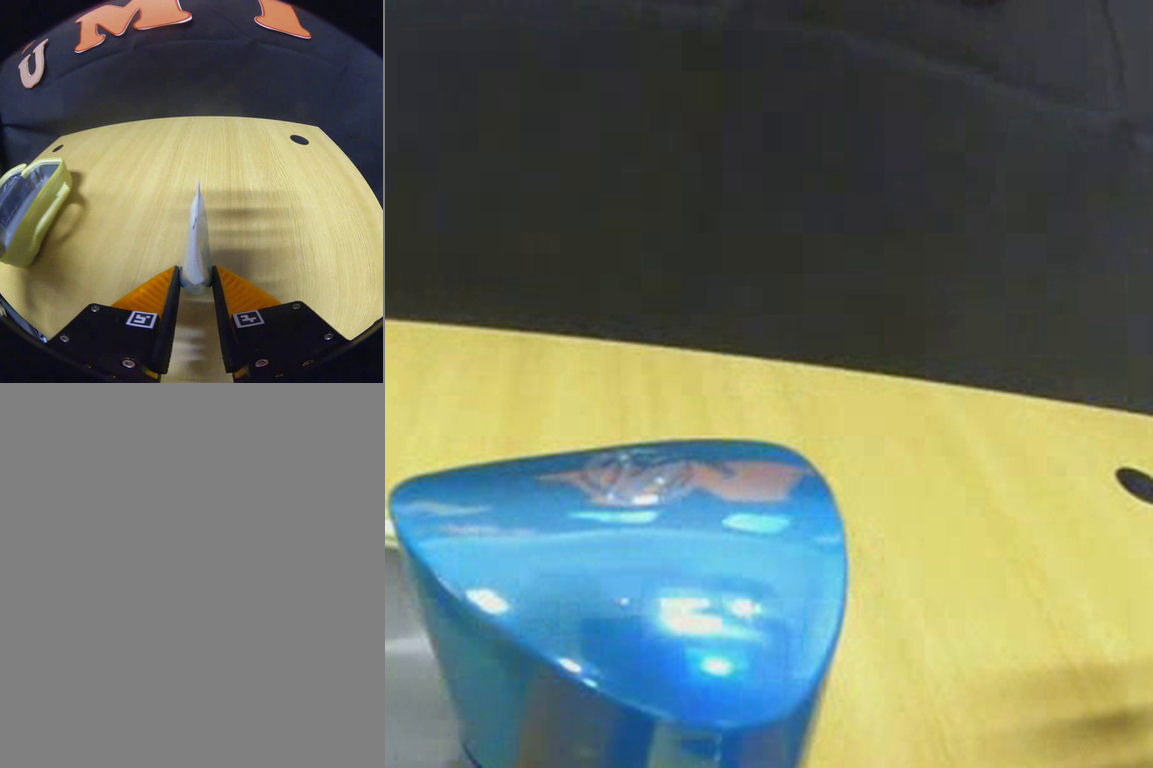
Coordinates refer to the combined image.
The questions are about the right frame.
Tell me the distance between the camera and the point at (394, 670). [millimetres] No need to be exact. Leave out the unit. Answer: 288
How far back from the lens is the point at (622, 152), in millimetres? No need to be exact. Leave out the unit. Answer: 500
please estimate depth for the point at (901, 69)
[millimetres] No need to be exact. Leave out the unit. Answer: 499
Estimate depth: the point at (535, 594). [millimetres] No need to be exact. Leave out the unit. Answer: 69
From where the camera sits, does the point at (475, 95) lie nearer than the point at (487, 485)? Answer: Nope
